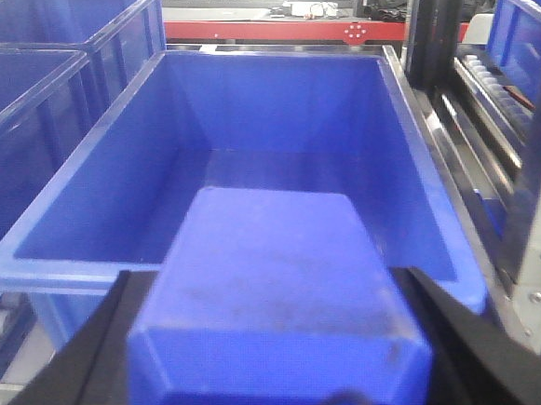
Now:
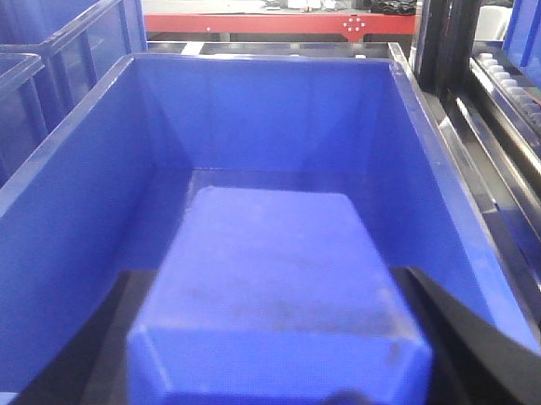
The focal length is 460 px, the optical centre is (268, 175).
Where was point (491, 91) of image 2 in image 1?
[472, 88]
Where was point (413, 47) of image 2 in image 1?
[404, 49]
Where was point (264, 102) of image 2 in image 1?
[273, 93]
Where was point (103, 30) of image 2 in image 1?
[130, 33]
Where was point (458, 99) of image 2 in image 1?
[443, 94]
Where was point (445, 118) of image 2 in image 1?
[432, 111]
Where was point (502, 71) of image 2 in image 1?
[484, 70]
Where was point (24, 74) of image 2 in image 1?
[74, 67]
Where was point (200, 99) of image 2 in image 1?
[218, 90]
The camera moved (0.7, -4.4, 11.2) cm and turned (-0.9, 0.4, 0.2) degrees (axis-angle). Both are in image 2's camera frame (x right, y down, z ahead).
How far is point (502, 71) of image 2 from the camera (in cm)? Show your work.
Same point in image 1: (484, 70)
Lens distortion: small
Without the rotation = (484, 70) rotated by (0.9, -0.4, -0.2) degrees = (481, 62)
Shift in x = 481 − 502 = -21 px
Pixels from centre = 481 − 268 = 213 px
Depth = (focal length × move right − pixels from centre × move ahead) / shift = (460 × 0.7 − 213 × 11.2) / (-21) = (322 − 2385.6) / (-21) = -2063.6 / (-21) = 98.3 cm
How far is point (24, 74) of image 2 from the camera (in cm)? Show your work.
Same point in image 1: (74, 67)
Lens distortion: small
Without the rotation = (74, 67) rotated by (0.9, -0.4, -0.2) degrees = (69, 60)
Shift in x = 69 − 24 = 45 px
Pixels from centre = 69 − 268 = -199 px
Depth = (focal length × move right − pixels from centre × move ahead) / shift = (460 × 0.7 − (-199) × 11.2) / 45 = (322 − (-2228.8)) / 45 = 2550.8 / 45 = 56.7 cm
